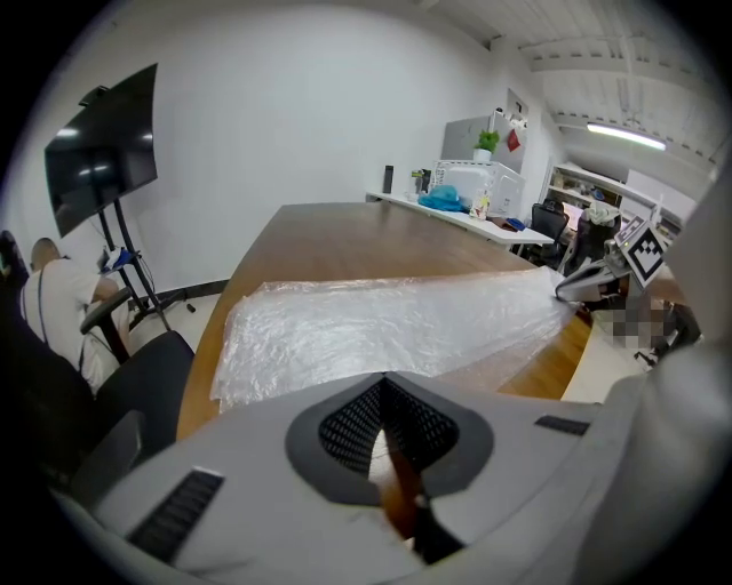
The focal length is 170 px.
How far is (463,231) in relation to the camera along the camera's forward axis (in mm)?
498

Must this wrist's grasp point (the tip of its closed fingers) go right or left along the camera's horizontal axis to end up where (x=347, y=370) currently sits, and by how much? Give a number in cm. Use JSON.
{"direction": "left", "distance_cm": 3.1}

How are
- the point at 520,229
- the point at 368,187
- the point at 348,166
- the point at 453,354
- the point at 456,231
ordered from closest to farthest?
the point at 453,354
the point at 456,231
the point at 520,229
the point at 348,166
the point at 368,187

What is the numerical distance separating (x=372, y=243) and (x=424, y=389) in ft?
0.91

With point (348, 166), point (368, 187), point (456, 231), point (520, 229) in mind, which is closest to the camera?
point (456, 231)

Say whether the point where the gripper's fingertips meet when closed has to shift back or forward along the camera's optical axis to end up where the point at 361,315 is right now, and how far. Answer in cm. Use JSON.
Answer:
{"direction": "forward", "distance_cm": 4.6}

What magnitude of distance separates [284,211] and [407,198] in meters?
0.63

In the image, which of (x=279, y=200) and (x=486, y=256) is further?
(x=279, y=200)

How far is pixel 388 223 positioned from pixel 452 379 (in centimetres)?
43.1

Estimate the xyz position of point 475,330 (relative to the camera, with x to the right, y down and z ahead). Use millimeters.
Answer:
(96, 43, 155)

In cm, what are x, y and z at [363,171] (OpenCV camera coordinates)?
(-10.9, -86.3, 114.4)

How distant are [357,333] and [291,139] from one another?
1.33 meters

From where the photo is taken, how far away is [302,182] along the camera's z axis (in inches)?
40.62

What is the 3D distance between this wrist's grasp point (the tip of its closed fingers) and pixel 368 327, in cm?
4.3

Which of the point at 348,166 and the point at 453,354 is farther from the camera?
the point at 348,166

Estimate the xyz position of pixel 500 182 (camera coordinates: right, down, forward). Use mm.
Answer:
(519, -446, 571)

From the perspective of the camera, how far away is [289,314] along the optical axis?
0.14 metres

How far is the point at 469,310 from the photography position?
0.18m

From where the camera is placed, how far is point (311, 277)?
0.673 ft

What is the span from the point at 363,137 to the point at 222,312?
1.39 meters

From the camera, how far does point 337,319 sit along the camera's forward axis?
15.0 centimetres

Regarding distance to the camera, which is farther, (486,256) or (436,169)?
(436,169)

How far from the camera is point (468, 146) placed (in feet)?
3.28

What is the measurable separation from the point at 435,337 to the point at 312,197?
1302mm

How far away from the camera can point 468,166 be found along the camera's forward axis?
650 millimetres

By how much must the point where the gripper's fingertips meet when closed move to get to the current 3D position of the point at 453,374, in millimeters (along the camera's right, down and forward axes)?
(55, 19, 17)

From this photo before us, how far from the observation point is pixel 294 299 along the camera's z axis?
0.17 m
